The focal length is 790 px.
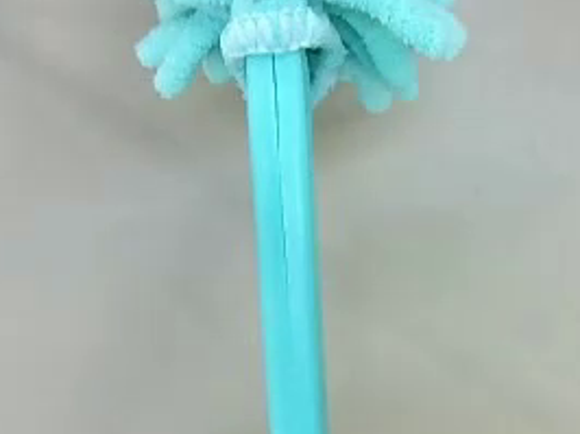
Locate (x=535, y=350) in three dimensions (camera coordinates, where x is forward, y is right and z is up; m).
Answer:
(0.247, 0.080, -0.042)

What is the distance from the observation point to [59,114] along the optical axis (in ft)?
0.855

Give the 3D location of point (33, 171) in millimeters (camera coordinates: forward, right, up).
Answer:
(261, -87, 17)

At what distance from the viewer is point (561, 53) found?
0.816 ft

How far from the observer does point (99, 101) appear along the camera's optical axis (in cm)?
26.0

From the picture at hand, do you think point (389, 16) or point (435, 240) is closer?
point (389, 16)

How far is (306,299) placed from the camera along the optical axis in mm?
123

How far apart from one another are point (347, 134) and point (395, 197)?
2.5cm

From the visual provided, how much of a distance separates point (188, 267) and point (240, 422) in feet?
0.176

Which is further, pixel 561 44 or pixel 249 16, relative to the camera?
pixel 561 44

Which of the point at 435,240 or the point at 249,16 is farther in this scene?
the point at 435,240

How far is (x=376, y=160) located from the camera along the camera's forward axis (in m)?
0.252

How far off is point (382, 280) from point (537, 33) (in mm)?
96

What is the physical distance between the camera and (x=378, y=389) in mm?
251

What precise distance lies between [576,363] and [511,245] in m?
0.045

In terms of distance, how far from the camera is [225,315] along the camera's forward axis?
10.03 inches

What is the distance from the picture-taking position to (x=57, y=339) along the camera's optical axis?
0.849ft

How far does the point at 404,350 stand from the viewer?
250 mm

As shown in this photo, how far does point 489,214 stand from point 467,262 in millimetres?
17

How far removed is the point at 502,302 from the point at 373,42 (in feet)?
0.453

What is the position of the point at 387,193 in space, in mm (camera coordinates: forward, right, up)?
(252, 31, 8)
